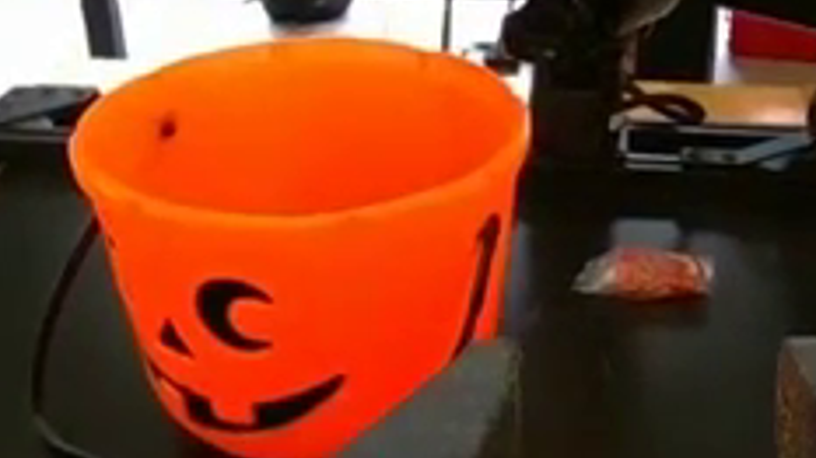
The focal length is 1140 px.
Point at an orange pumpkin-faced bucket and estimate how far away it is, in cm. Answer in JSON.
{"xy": [299, 169], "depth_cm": 53.5}
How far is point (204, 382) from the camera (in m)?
0.427
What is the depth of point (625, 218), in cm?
65.3
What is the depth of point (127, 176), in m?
0.464
